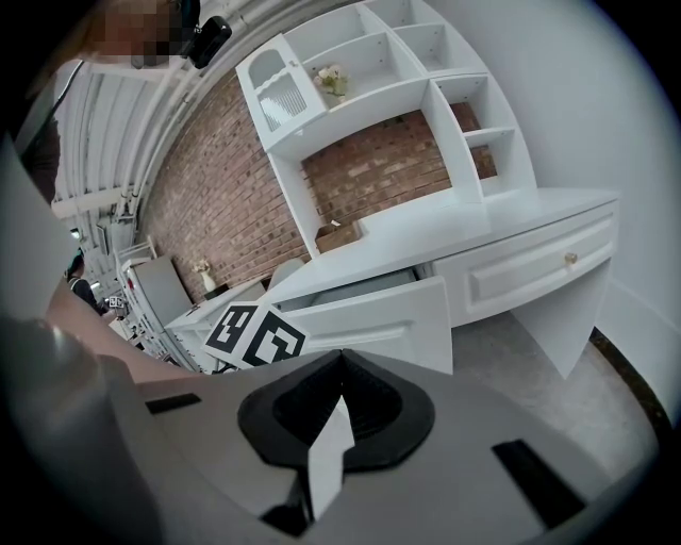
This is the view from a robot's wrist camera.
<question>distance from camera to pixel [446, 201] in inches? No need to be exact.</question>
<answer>26</answer>
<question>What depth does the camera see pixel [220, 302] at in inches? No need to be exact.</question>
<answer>31</answer>
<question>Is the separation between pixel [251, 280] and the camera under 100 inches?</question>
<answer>yes</answer>
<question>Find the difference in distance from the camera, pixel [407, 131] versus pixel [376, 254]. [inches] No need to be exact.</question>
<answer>12</answer>
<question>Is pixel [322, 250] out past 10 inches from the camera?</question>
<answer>yes</answer>
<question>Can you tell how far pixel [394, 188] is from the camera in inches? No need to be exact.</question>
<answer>31</answer>
